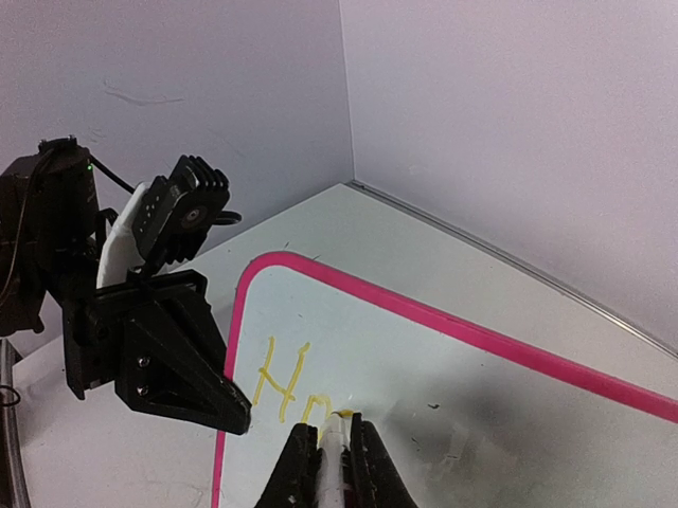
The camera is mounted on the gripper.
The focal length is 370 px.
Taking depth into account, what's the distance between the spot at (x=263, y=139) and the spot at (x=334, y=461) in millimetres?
~592 mm
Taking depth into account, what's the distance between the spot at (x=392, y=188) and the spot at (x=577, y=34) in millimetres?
~449 mm
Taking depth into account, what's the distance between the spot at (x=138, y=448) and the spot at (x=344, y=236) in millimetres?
~427 mm
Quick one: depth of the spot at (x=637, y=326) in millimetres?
~382 mm
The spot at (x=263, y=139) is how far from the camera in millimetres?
~601 mm
